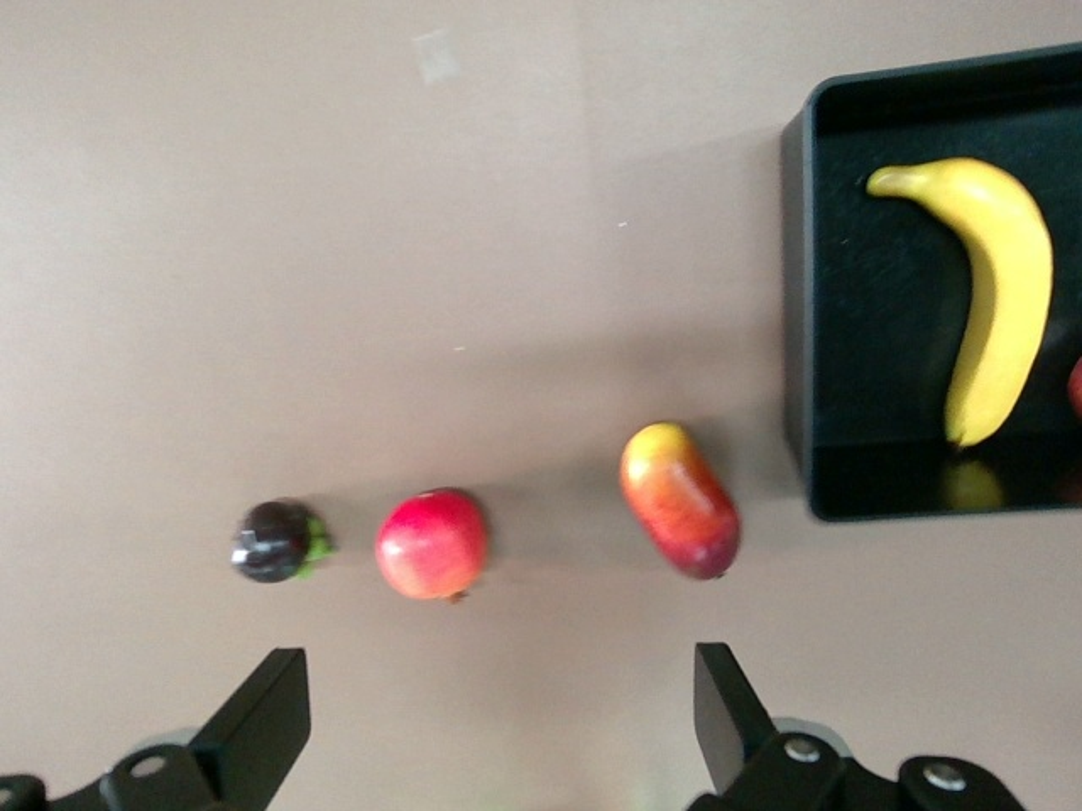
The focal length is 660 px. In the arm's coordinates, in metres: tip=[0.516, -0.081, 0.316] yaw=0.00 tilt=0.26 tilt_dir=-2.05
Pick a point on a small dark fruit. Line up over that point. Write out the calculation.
Small dark fruit: at (274, 541)
Going straight down, the gripper lands at: (587, 356)
Offset right in the image ≈ -0.227 m
Offset up in the image ≈ -0.129 m
Image right, in the arm's axes = (cos(yaw), sin(yaw)) = (cos(0.00), sin(0.00)) = (1.000, 0.000)
Image up, in the arm's axes = (-sin(yaw), cos(yaw)) = (0.000, 1.000)
Move = offset right · image right + offset up · image up = -0.227 · (1.000, 0.000) + (-0.129) · (0.000, 1.000) = (-0.227, -0.129) m
New position = tip + move = (0.516, -0.081) + (-0.227, -0.129) = (0.289, -0.210) m
Length of the move = √((-0.227)² + (-0.129)²) = 0.261 m
Already lined up (within 0.02 m)? 0.261 ≥ 0.02, so no
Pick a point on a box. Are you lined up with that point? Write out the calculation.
Box: at (795, 338)
Going straight down, the gripper lands at: (587, 356)
Offset right in the image ≈ 0.133 m
Offset up in the image ≈ 0.023 m
Image right, in the arm's axes = (cos(yaw), sin(yaw)) = (cos(0.00), sin(0.00)) = (1.000, 0.000)
Image up, in the arm's axes = (-sin(yaw), cos(yaw)) = (0.000, 1.000)
Move = offset right · image right + offset up · image up = 0.133 · (1.000, 0.000) + 0.023 · (0.000, 1.000) = (0.133, 0.023) m
New position = tip + move = (0.516, -0.081) + (0.133, 0.023) = (0.649, -0.058) m
Length of the move = √(0.133² + 0.023²) = 0.135 m
Lined up (within 0.02 m)? 0.135 ≥ 0.02, so no
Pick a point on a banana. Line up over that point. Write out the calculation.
Banana: at (989, 288)
Going straight down, the gripper lands at: (587, 356)
Offset right in the image ≈ 0.253 m
Offset up in the image ≈ 0.052 m
Image right, in the arm's axes = (cos(yaw), sin(yaw)) = (cos(0.00), sin(0.00)) = (1.000, 0.000)
Image up, in the arm's axes = (-sin(yaw), cos(yaw)) = (0.000, 1.000)
Move = offset right · image right + offset up · image up = 0.253 · (1.000, 0.000) + 0.052 · (0.000, 1.000) = (0.253, 0.052) m
New position = tip + move = (0.516, -0.081) + (0.253, 0.052) = (0.769, -0.029) m
Length of the move = √(0.253² + 0.052²) = 0.258 m
Already lined up (within 0.02 m)? 0.258 ≥ 0.02, so no
